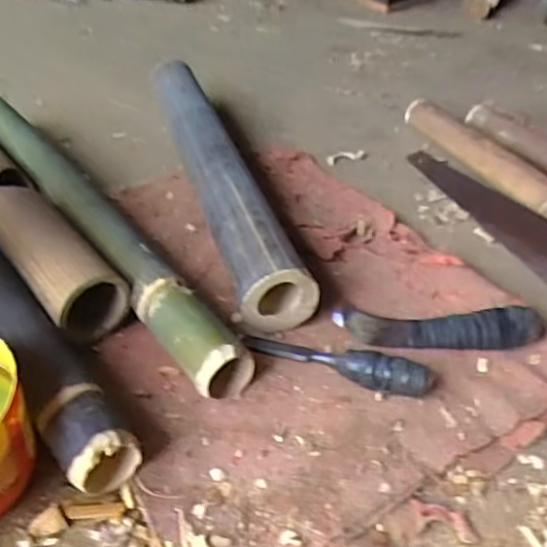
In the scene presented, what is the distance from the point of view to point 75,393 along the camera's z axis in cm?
51.1

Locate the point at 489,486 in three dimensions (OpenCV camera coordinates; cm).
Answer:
(19.1, 18.9, 54.3)

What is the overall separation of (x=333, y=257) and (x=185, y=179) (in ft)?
0.87

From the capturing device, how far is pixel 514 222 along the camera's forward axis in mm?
838

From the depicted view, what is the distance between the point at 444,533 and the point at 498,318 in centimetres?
23.8

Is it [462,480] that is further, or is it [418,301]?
[418,301]

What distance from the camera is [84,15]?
142.7cm

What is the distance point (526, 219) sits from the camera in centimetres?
84.2

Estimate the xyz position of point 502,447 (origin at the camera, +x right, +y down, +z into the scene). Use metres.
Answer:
(0.214, 0.163, 0.574)

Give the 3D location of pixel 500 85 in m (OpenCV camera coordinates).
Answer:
(0.448, -0.370, 1.226)

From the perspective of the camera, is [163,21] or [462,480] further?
[163,21]

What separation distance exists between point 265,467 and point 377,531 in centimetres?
10.7

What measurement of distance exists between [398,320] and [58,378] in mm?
368

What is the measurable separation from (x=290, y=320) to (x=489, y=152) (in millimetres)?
461

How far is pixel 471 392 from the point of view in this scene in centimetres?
60.9

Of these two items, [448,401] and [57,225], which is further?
[57,225]

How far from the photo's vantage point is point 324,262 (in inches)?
29.35

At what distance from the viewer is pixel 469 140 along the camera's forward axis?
94.4 cm

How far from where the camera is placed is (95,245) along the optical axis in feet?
2.16

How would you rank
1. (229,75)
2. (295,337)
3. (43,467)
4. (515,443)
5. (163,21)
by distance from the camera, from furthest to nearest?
(163,21), (229,75), (295,337), (515,443), (43,467)

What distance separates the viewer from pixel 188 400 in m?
0.59

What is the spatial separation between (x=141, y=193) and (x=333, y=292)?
0.32 m

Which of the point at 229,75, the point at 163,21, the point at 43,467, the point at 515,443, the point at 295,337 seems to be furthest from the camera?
the point at 163,21
